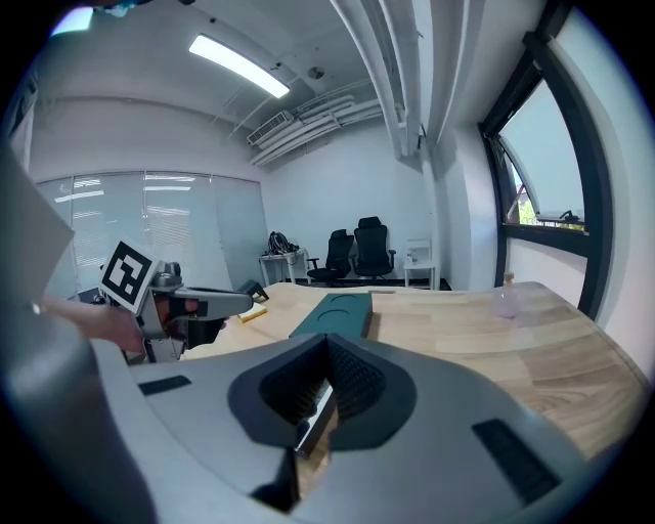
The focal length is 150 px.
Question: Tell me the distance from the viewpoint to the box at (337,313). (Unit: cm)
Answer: 38.7 centimeters

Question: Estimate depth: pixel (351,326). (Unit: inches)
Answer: 12.5 inches

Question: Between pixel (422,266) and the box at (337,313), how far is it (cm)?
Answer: 185.3 centimeters

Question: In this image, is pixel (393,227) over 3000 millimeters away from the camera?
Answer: No

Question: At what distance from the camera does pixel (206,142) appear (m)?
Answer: 1.919 meters

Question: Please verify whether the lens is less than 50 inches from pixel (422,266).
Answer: No

